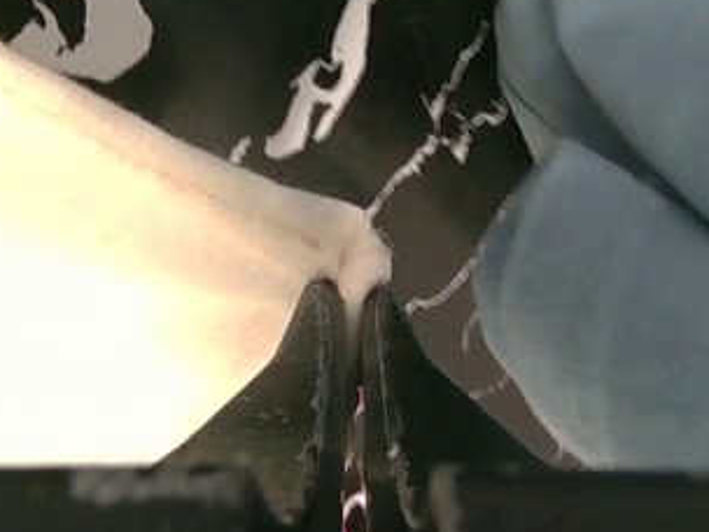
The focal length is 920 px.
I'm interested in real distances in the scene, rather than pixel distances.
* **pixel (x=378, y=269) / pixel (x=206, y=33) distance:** 6.4 centimetres
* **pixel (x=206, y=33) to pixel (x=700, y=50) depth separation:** 2.9 centimetres
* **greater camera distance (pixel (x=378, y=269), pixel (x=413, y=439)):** pixel (x=378, y=269)
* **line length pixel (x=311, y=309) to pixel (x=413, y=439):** 4.4 centimetres
